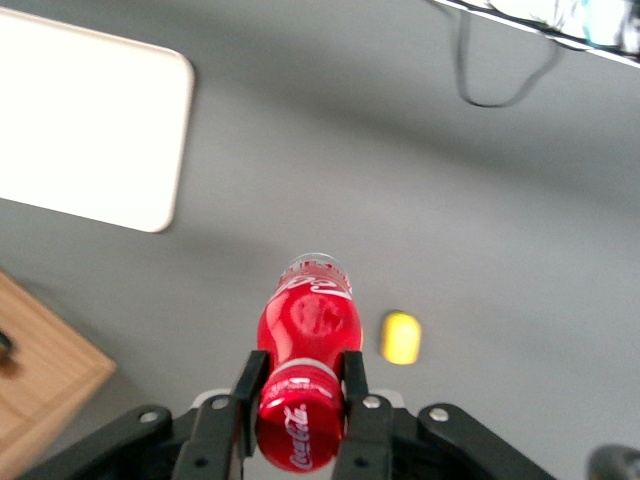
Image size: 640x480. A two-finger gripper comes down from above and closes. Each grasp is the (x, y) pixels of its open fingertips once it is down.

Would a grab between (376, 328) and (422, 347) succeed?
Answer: Yes

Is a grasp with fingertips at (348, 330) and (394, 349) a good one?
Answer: No

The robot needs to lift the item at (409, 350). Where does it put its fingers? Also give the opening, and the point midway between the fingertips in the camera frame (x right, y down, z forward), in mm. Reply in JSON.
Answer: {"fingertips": [[377, 334], [421, 336]], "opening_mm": 69, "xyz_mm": [118, 149, 604]}

